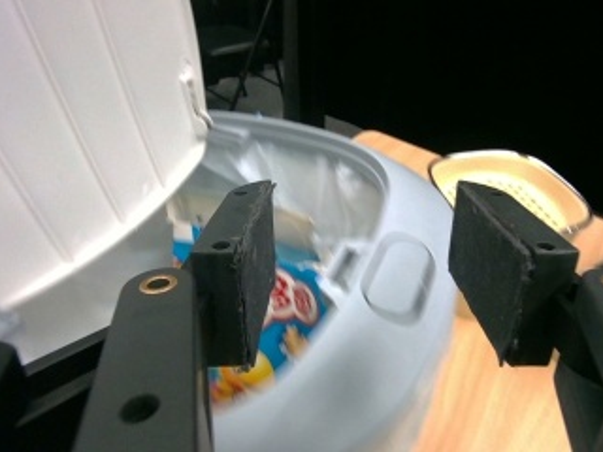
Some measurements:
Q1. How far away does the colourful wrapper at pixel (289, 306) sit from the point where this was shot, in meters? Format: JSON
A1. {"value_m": 0.261}

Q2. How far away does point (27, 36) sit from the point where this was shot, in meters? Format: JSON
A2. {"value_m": 0.161}

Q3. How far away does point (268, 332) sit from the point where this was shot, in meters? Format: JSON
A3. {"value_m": 0.274}

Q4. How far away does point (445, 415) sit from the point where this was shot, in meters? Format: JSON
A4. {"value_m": 0.353}

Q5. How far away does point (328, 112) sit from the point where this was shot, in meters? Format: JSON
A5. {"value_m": 1.722}

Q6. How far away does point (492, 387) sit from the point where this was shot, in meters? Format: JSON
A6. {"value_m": 0.369}

